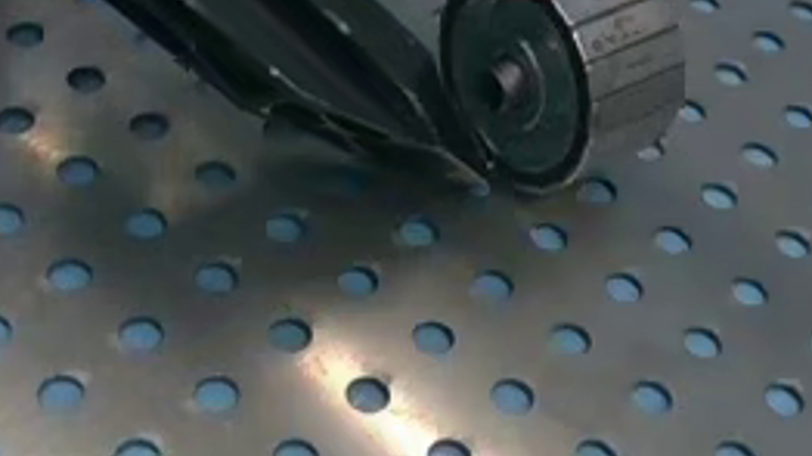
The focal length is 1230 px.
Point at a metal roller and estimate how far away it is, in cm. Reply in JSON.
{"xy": [562, 41], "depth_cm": 21.3}
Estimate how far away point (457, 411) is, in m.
0.202
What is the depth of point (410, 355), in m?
0.207
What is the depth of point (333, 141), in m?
0.223
